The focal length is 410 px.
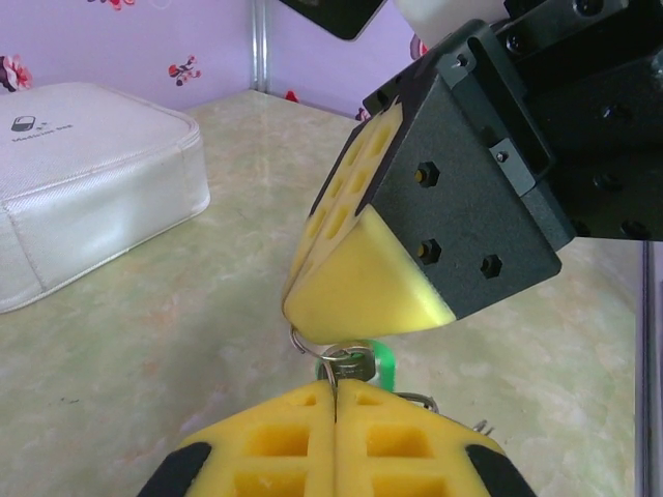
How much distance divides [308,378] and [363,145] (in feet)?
0.722

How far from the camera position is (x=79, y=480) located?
0.760 ft

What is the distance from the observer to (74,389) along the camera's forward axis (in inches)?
10.87

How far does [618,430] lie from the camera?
283 millimetres

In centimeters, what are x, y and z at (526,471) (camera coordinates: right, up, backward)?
(12.4, -14.2, -25.5)

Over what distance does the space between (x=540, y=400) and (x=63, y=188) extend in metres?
0.400

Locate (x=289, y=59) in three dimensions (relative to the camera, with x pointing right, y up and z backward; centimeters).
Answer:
(-8.5, 38.0, -81.5)

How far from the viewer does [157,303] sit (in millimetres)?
345

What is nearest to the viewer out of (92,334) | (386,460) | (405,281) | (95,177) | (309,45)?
(386,460)

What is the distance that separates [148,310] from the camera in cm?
33.8

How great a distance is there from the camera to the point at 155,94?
67.9 cm

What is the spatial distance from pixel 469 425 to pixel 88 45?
0.660 meters

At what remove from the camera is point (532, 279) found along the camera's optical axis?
0.332ft

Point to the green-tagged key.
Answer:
(379,359)

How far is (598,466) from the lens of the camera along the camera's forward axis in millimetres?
261

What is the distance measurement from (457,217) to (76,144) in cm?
38.5

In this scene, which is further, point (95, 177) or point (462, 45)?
point (95, 177)

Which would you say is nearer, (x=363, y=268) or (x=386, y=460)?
(x=386, y=460)
